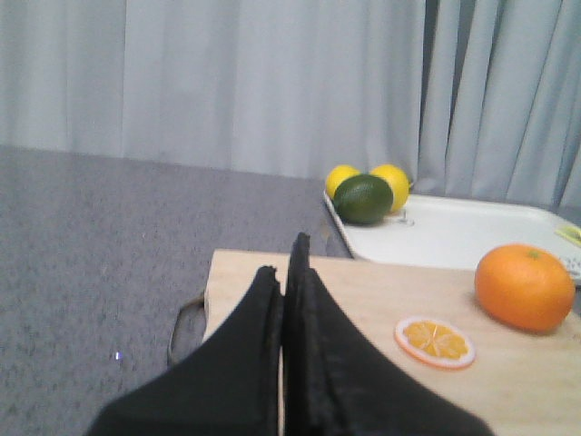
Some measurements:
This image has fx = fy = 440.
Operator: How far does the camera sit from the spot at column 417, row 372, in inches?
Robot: 11.7 in
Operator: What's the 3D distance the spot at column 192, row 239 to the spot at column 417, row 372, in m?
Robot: 0.281 m
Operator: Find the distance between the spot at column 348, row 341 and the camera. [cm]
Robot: 8.3 cm
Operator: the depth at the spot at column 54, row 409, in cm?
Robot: 25.0 cm
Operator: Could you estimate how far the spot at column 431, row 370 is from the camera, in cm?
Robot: 30.3 cm
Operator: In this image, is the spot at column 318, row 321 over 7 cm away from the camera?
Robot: yep
